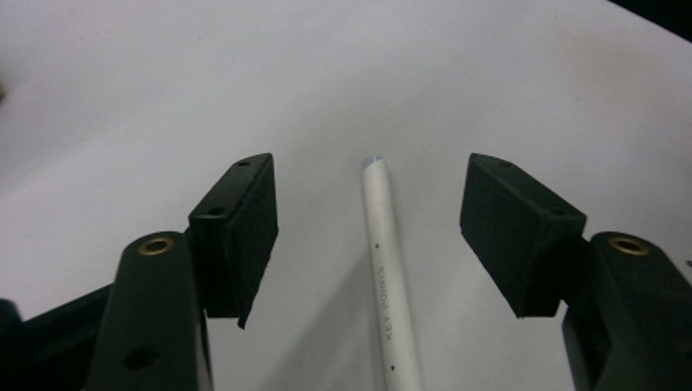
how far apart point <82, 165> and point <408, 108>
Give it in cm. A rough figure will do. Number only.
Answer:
17
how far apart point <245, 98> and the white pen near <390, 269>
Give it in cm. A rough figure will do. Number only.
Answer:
12
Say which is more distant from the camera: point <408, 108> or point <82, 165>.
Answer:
point <408, 108>
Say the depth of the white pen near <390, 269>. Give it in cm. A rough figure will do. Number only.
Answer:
14
